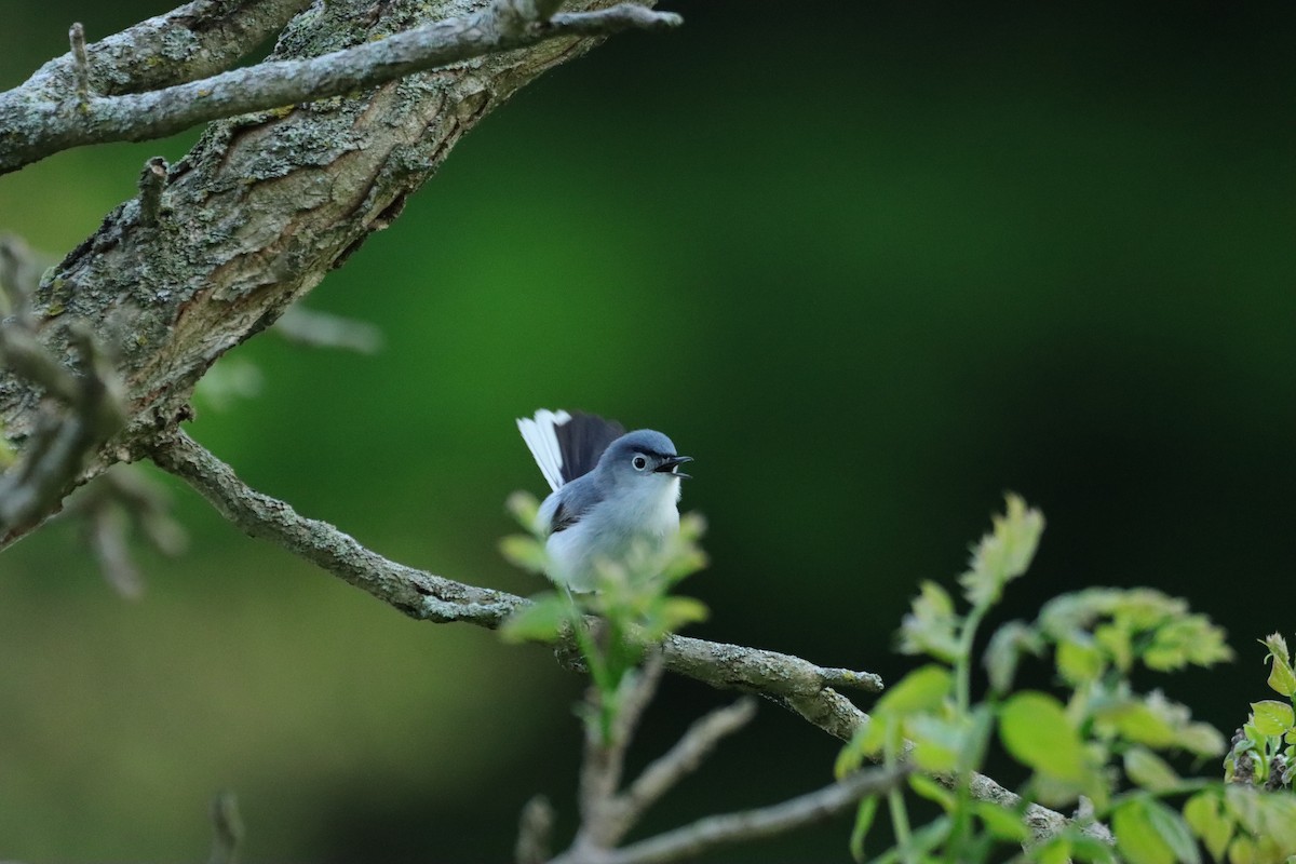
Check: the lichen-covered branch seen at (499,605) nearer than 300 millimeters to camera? Nope
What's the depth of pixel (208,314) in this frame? 528 millimeters
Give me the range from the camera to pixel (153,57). 537 millimeters
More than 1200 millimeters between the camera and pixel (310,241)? Nope
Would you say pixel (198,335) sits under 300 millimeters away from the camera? Nope
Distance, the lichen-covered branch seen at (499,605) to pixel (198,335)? 108 millimeters
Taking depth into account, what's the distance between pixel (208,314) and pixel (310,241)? 32 millimeters
